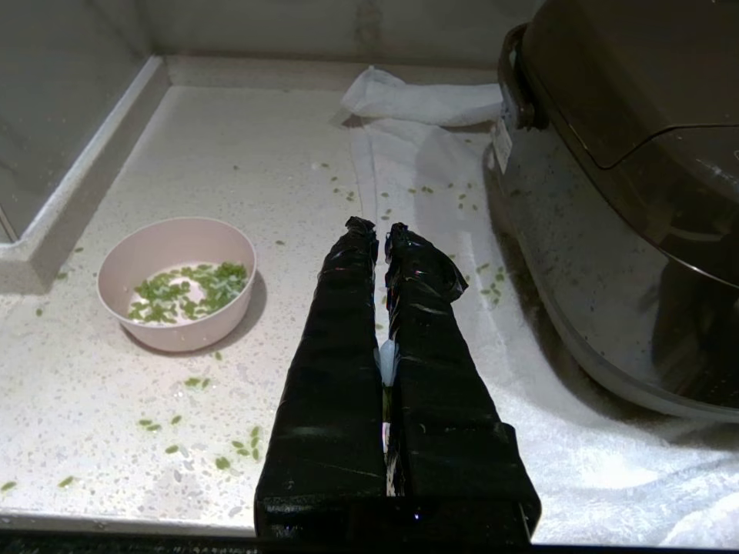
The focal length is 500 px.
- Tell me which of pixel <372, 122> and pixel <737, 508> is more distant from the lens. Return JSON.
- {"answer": "pixel <372, 122>"}
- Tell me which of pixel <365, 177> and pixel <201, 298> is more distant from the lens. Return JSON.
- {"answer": "pixel <365, 177>"}
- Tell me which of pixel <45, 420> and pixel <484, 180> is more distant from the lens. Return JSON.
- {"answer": "pixel <484, 180>"}
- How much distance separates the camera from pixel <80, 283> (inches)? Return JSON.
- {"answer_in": 16.3}
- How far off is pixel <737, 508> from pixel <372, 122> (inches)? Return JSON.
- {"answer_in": 20.2}
